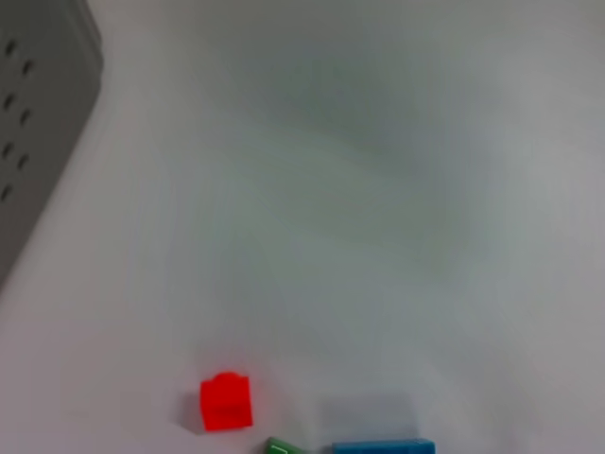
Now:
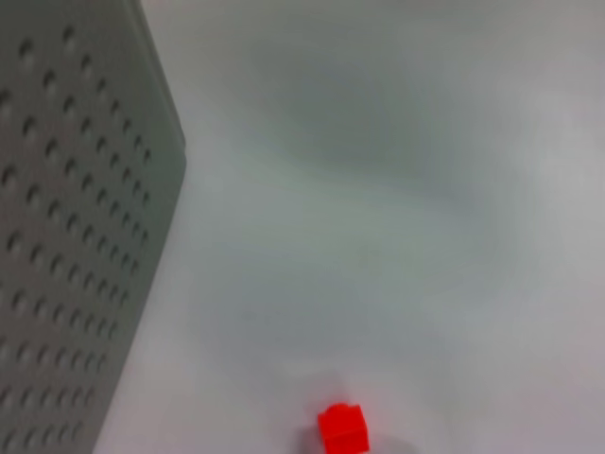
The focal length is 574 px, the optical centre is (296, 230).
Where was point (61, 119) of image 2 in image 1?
out of view
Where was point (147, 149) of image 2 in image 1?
[30, 60]
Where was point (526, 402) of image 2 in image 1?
[427, 394]
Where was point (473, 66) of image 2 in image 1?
[435, 28]
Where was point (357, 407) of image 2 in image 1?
[246, 378]
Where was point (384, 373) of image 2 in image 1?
[284, 345]
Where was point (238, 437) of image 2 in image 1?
[117, 393]
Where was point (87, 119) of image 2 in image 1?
out of view
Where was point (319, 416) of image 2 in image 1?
[204, 382]
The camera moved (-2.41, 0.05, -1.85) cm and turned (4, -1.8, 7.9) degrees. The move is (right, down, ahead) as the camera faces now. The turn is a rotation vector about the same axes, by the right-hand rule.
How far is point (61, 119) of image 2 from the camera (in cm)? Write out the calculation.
Same point in image 1: out of view, so can't triangulate
Depth by eye ~ 11.9 cm
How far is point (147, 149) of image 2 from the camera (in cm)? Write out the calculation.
Same point in image 1: (30, 60)
Lens distortion: small
With the camera's turn undone = (30, 60) rotated by (-4, 1.8, -7.9) degrees = (38, 140)
Shift in x = 38 - 147 = -109 px
Pixels from centre = 38 - 296 = -258 px
Depth = (focal length * move right - pixels from centre * move ahead) / shift = (574 * (-2.41) - (-258) * (-1.85)) / (-109) = (-1383.34 - 477.3) / (-109) = -1860.64 / (-109) = 17.1 cm
